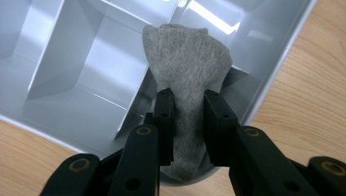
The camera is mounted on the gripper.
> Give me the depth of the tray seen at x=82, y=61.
approx. 15.7 centimetres
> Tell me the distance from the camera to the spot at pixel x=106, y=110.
approx. 14.9 centimetres
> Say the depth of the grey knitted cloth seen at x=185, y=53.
approx. 8.2 centimetres
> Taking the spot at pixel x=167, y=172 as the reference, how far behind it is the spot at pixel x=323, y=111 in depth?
approx. 8.3 centimetres
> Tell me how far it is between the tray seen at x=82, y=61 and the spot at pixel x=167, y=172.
approx. 12.4 centimetres
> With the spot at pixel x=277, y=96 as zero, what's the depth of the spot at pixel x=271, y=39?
approx. -6.5 centimetres
